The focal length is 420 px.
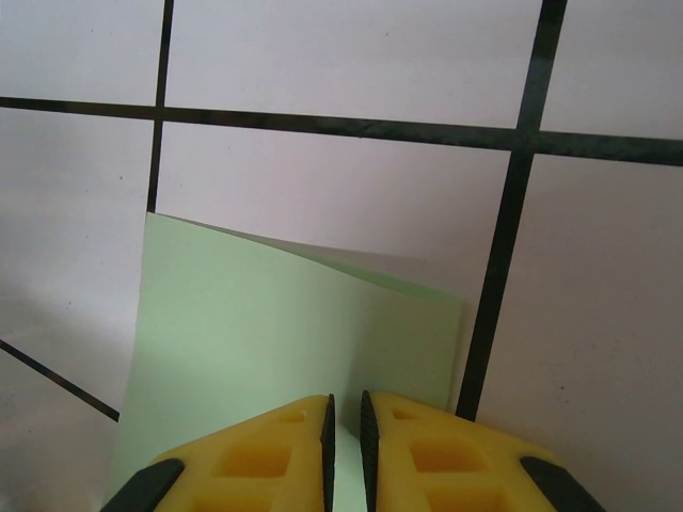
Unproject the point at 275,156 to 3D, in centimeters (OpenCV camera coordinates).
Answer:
(-1.6, -2.5, 10.2)

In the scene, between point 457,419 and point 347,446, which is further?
point 347,446

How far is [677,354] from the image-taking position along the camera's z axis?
6.7cm

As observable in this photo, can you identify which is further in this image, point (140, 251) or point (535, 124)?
point (140, 251)

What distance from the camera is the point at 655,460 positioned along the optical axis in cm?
6.9

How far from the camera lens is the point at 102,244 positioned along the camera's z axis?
0.455ft

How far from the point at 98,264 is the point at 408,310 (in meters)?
0.109

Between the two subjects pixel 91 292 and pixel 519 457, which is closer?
pixel 519 457

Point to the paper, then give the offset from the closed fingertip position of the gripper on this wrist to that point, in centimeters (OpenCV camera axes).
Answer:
[267,331], offset (-2.1, -1.6, 1.4)

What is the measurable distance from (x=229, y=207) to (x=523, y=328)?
76 millimetres

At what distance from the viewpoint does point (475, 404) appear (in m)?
0.083

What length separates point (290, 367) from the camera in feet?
0.343

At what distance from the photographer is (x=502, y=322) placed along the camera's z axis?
0.079 meters

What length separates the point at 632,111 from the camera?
6.7 centimetres

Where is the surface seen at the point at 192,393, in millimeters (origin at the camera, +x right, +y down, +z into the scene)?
(-43, 39, 123)

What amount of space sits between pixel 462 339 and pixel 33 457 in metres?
0.187

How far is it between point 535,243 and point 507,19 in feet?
0.133

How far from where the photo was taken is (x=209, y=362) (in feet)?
0.388
